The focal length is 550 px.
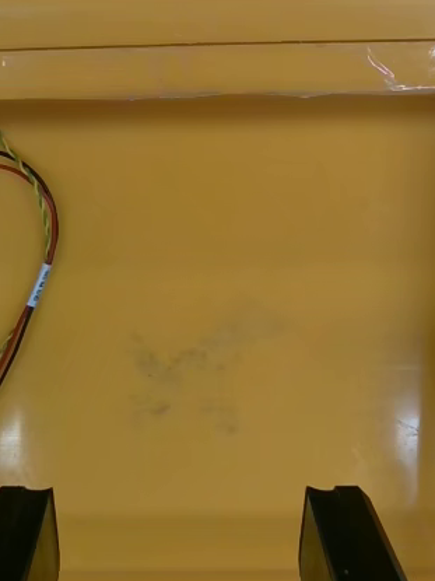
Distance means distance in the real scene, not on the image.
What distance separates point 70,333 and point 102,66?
0.476 ft

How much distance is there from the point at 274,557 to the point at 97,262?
0.202m

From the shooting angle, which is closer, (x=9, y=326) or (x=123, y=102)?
(x=123, y=102)

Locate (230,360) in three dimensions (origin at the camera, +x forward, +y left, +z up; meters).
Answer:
(0.284, -0.006, -0.035)

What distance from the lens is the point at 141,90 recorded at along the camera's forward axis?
17.3 cm

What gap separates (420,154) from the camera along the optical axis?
250mm

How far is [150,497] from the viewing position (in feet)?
1.030

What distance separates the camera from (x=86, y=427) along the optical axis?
295 millimetres

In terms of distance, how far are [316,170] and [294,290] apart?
59 millimetres

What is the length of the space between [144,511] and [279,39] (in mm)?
258

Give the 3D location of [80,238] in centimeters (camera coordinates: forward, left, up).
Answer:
(25.6, 6.5, 2.4)

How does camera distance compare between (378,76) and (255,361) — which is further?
(255,361)

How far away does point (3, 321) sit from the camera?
0.269m

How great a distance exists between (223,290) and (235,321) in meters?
0.018

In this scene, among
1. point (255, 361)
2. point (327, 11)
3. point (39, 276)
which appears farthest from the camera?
point (255, 361)

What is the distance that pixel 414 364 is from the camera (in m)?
0.290

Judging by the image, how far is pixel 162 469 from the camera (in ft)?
1.008

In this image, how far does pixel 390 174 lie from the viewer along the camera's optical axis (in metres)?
0.252

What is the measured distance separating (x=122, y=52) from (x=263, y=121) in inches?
3.48

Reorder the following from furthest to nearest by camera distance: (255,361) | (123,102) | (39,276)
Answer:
(255,361), (39,276), (123,102)

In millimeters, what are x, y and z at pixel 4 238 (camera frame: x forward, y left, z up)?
(254, 100, 24)

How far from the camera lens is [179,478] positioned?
310 mm

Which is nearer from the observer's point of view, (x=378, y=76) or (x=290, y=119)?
(x=378, y=76)
